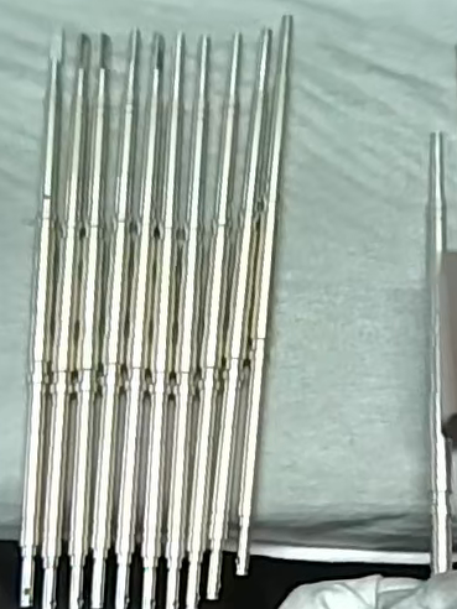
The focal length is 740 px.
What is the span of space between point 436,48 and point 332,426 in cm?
20.1

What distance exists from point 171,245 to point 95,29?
127mm

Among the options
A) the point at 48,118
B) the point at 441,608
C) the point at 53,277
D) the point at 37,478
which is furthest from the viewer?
the point at 48,118

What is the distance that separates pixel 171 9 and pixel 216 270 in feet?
0.48

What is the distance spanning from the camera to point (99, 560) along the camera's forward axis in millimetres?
278

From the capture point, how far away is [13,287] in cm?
32.3

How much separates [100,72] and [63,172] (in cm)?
5.8

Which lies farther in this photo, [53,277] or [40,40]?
[40,40]

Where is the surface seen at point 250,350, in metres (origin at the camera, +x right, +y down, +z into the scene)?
(0.009, 0.020, 0.307)

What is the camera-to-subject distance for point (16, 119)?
0.36m

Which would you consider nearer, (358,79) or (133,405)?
(133,405)

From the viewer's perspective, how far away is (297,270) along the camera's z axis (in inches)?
13.00

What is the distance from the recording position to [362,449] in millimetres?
298

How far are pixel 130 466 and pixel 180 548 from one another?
37 millimetres

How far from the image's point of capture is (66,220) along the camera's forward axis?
333mm

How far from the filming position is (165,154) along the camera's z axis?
348 mm

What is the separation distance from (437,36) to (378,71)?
3.7 centimetres

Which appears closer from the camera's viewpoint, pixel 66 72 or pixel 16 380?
pixel 16 380

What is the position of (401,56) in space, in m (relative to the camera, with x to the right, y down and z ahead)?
(0.087, -0.123, 0.371)

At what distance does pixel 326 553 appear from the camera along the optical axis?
0.32 m

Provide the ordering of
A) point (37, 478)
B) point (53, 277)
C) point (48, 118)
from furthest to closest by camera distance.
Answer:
1. point (48, 118)
2. point (53, 277)
3. point (37, 478)

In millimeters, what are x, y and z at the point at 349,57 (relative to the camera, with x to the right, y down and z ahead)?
(61, -122, 371)

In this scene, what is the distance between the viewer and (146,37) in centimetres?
37.5
